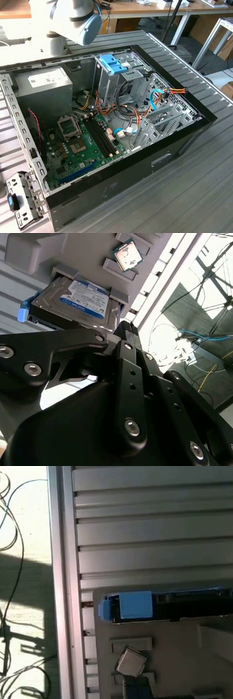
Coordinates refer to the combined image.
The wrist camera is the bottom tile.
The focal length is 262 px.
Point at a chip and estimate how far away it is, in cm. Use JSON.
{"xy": [131, 661], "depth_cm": 34.5}
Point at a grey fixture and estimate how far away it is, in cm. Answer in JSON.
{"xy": [229, 650], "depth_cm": 25.1}
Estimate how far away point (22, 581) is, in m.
1.206
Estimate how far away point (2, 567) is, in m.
1.206
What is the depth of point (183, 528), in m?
0.373
